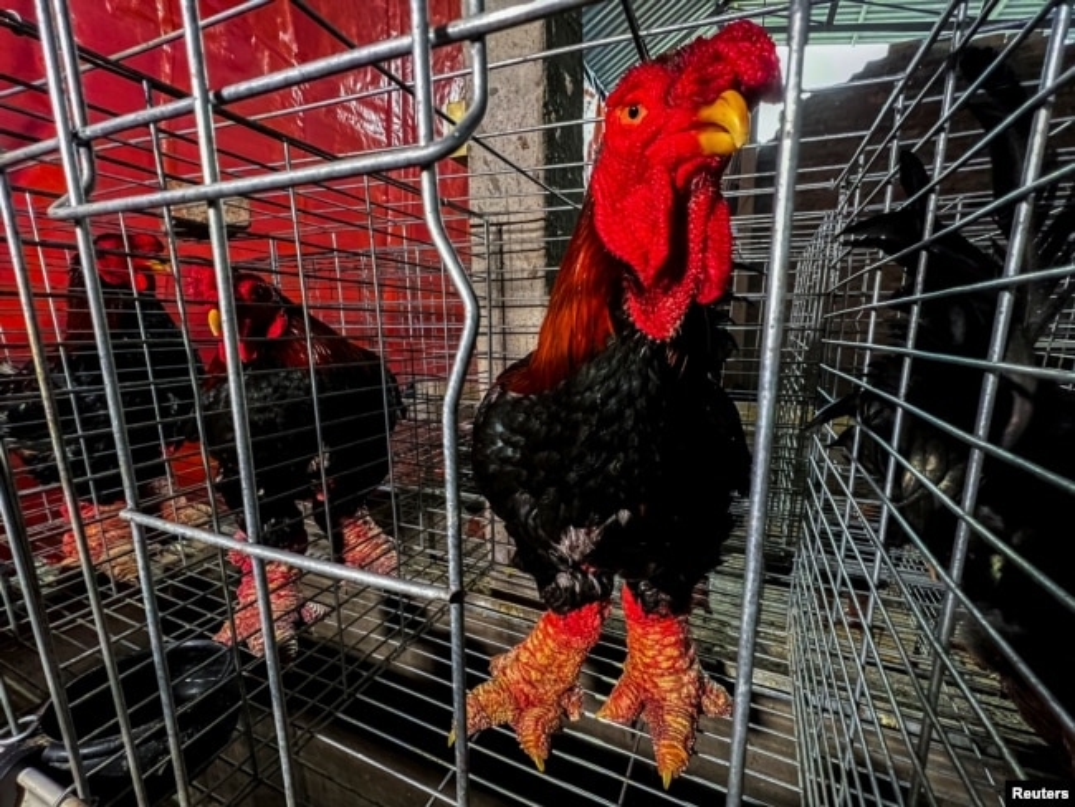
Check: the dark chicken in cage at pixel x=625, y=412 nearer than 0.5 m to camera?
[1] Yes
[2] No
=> [1]
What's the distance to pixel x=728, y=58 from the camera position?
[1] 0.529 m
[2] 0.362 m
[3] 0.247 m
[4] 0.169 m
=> [2]
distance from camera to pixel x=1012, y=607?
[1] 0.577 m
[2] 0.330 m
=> [2]
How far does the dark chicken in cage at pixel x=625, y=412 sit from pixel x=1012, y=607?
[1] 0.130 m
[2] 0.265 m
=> [2]
